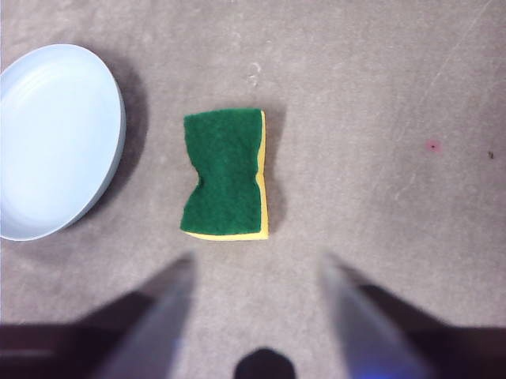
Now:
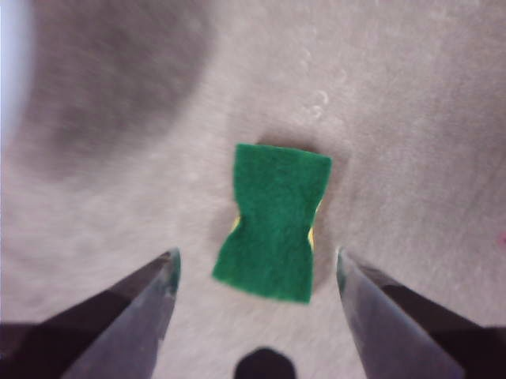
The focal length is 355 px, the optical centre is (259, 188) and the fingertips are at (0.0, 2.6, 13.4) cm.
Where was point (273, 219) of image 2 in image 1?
[220, 168]
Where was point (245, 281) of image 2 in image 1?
[206, 225]
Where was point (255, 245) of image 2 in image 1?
[211, 194]
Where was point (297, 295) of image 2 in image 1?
[249, 226]
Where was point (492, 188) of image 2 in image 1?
[411, 104]
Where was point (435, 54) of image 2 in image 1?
[342, 7]
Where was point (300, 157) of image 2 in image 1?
[233, 114]
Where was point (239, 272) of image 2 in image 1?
[200, 219]
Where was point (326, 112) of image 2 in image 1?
[260, 79]
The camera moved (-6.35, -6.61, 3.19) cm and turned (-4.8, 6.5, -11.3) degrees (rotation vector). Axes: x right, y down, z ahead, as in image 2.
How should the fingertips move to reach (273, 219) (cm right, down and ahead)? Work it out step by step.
Match in image 1: (220, 168)
Lens distortion: small
With the camera's turn undone = (220, 168) rotated by (4.8, -6.5, 11.3) degrees = (186, 126)
Disparity in y = 126 - 219 = -93 px
Pixels from centre = 126 - 188 = -62 px
Depth = (focal length × move down - pixels from centre × move ahead) / disparity = (355 × (-6.61) - (-62) × 3.19) / (-93) = (-2346.55 - (-197.78)) / (-93) = -2148.77 / (-93) = 23.1 cm
Right of the camera = (x - centre x) × depth / focal length = (273 - 259) × 23.1 / 355 = 0.9 cm
Down from the camera = (y - centre y) × depth / focal length = (219 - 188) × 23.1 / 355 = 2.0 cm
Offset = (right, down, depth) - fingertips = (0.9, 2.0, 23.1) - (0.0, 2.6, 13.4) = (0.9, -0.6, 9.7) cm
Is that point where the fingertips would close? no
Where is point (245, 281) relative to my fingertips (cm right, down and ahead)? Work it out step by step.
Match in image 1: (206, 225)
Lens distortion: small
With the camera's turn undone = (206, 225) rotated by (4.8, -6.5, 11.3) degrees = (161, 180)
Disparity in y = 180 - 281 = -101 px
Pixels from centre = 180 - 188 = -8 px
Depth = (focal length × move down - pixels from centre × move ahead) / disparity = (355 × (-6.61) - (-8) × 3.19) / (-101) = (-2346.55 - (-25.52)) / (-101) = -2321.03 / (-101) = 23.0 cm
Right of the camera = (x - centre x) × depth / focal length = (245 - 259) × 23.0 / 355 = -0.9 cm
Down from the camera = (y - centre y) × depth / focal length = (281 - 188) × 23.0 / 355 = 6.0 cm
Offset = (right, down, depth) - fingertips = (-0.9, 6.0, 23.0) - (0.0, 2.6, 13.4) = (-0.9, 3.4, 9.6) cm
Is that point where the fingertips would close? no
